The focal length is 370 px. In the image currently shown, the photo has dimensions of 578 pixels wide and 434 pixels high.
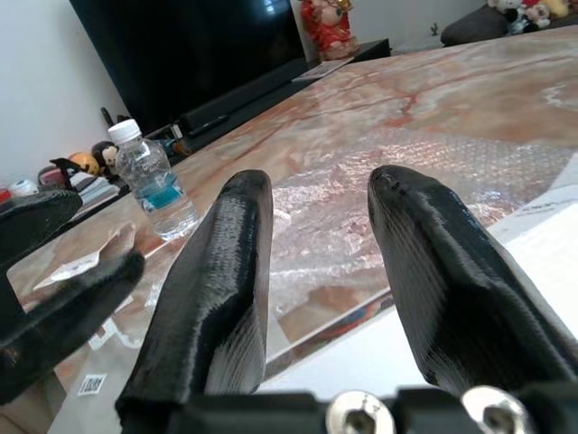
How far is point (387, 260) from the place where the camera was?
0.289 ft

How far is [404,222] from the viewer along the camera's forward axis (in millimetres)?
73

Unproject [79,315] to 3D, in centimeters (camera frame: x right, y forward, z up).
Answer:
(-9.2, 16.1, -4.3)

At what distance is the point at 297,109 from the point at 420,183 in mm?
875

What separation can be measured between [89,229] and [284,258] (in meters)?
0.470

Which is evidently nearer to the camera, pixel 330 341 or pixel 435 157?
pixel 330 341

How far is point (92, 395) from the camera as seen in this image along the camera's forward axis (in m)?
0.262

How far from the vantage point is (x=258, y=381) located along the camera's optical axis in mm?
78

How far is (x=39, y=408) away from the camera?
270mm

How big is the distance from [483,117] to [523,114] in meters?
0.044

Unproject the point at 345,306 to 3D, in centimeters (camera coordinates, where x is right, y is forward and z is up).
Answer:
(4.0, 25.7, -6.3)

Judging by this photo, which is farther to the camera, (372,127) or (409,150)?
(372,127)

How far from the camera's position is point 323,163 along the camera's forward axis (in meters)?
0.522

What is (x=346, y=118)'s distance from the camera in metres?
0.690

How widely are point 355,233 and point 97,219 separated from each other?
0.558 m

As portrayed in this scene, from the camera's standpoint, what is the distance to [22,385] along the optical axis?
139 millimetres

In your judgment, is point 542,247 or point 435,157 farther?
point 435,157

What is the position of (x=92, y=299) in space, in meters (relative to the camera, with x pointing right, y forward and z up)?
(-0.089, 0.165, -0.038)

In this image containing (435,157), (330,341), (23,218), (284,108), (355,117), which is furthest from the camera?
(284,108)

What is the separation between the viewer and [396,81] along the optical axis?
83.0cm

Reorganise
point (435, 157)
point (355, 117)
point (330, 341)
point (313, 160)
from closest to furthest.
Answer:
point (330, 341) < point (435, 157) < point (313, 160) < point (355, 117)

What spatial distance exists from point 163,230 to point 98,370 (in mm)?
169

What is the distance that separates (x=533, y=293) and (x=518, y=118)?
46.5 centimetres
